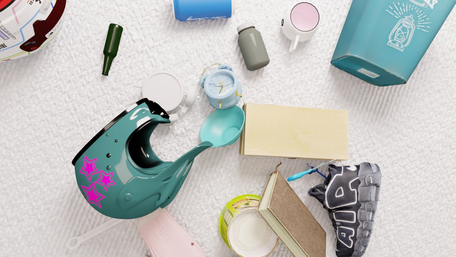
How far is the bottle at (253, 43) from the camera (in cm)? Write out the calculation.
Opposite edges: (243, 23), (259, 68)
Physical size ~ 11.7 cm
Size in pixels = sqrt((259 - 243)**2 + (68 - 23)**2) = 48 px
Focal length ~ 330 px
Depth = focal length * physical size / size in pixels = 330 * 11.7 / 48 = 80.4 cm
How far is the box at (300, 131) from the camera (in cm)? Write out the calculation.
Opposite edges: (242, 129), (348, 136)
Physical size ~ 25.5 cm
Size in pixels = sqrt((348 - 242)**2 + (136 - 129)**2) = 106 px
Depth = focal length * physical size / size in pixels = 330 * 25.5 / 106 = 79.4 cm
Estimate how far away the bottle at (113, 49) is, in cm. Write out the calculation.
Opposite edges: (116, 24), (104, 75)
Physical size ~ 12.5 cm
Size in pixels = sqrt((116 - 104)**2 + (75 - 24)**2) = 52 px
Depth = focal length * physical size / size in pixels = 330 * 12.5 / 52 = 79.3 cm
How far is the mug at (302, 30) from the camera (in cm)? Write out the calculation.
Opposite edges: (295, 4), (294, 49)
Physical size ~ 11.0 cm
Size in pixels = sqrt((295 - 294)**2 + (49 - 4)**2) = 45 px
Depth = focal length * physical size / size in pixels = 330 * 11.0 / 45 = 80.7 cm
